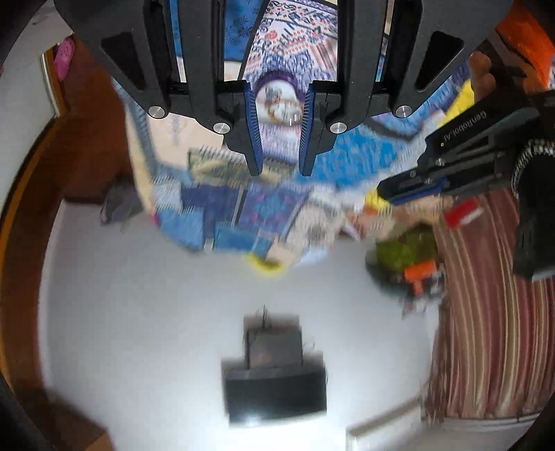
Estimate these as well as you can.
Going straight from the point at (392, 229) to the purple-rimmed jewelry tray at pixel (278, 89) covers 124 centimeters.
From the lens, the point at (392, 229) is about 127 centimeters away.
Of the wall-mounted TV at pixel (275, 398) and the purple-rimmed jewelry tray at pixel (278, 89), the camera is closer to the purple-rimmed jewelry tray.
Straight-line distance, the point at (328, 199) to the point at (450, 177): 57 centimeters.
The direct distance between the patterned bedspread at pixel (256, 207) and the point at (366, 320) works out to 154 centimeters.
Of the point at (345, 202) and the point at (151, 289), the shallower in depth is the point at (345, 202).
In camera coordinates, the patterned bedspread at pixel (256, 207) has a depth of 73 centimeters.
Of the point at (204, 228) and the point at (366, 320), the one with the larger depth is the point at (366, 320).
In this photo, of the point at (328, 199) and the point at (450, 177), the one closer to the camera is the point at (450, 177).
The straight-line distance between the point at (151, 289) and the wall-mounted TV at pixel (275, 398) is 119 centimeters.
